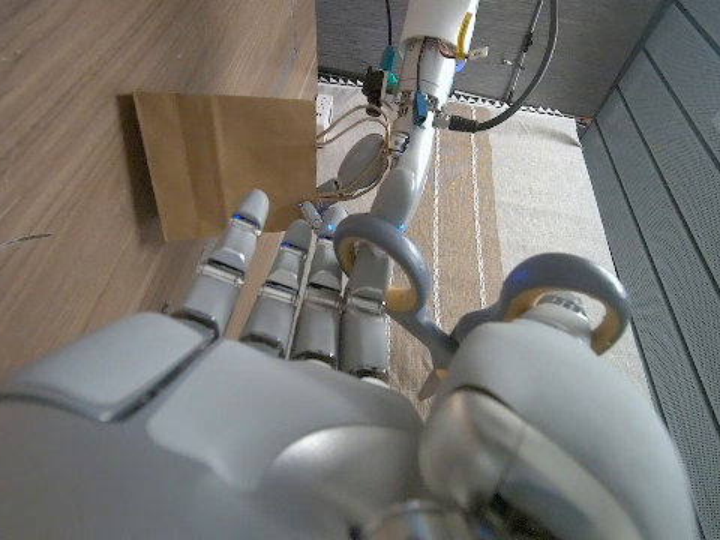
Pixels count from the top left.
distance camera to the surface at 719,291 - 123 centimeters
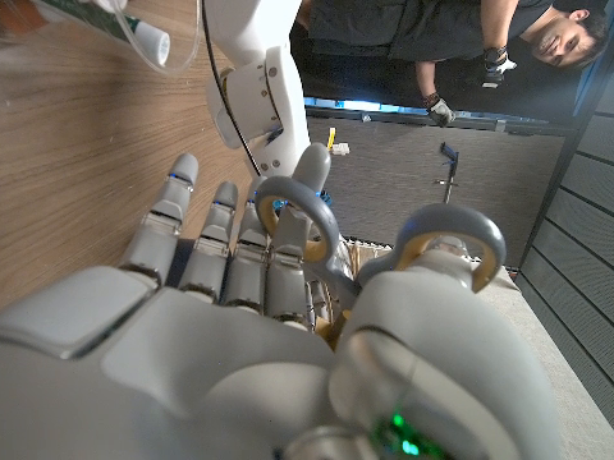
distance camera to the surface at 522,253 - 213 centimeters
